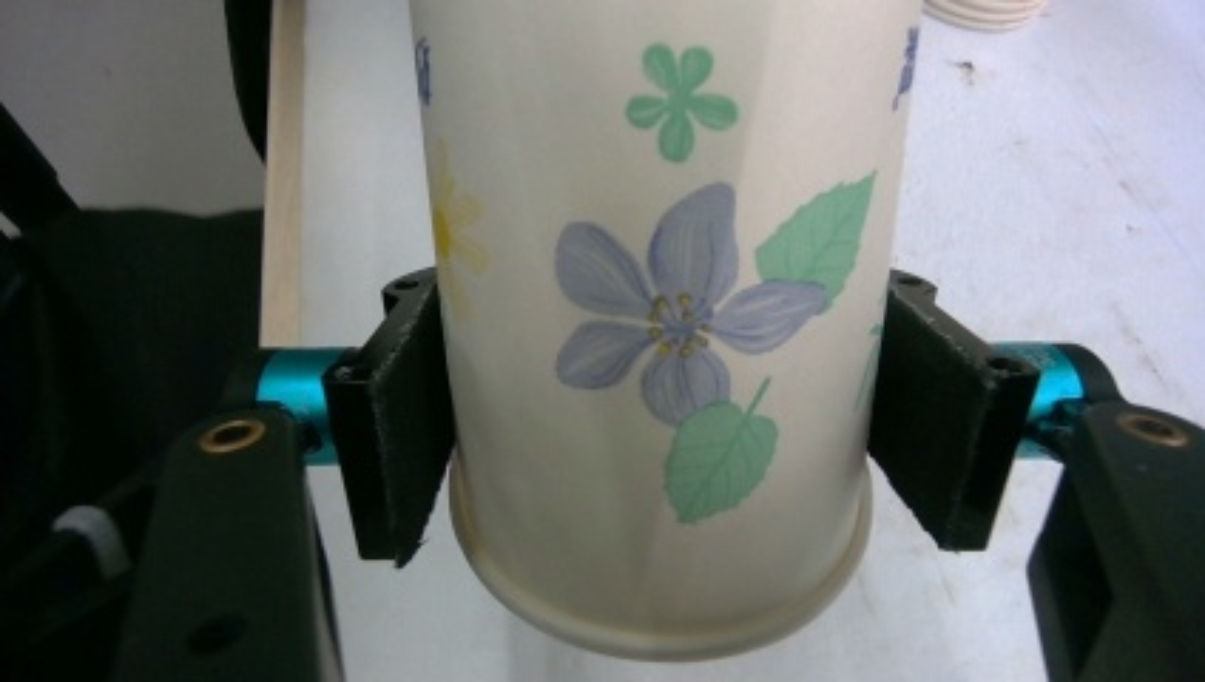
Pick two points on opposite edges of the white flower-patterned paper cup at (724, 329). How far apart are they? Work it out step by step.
Physical span ≈ 5.7 cm
Endpoints: (447, 329), (879, 329)
Span in pixels = 879 - 447 = 432 px
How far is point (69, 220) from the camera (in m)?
0.31
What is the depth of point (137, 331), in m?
0.28
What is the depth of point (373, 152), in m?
0.21
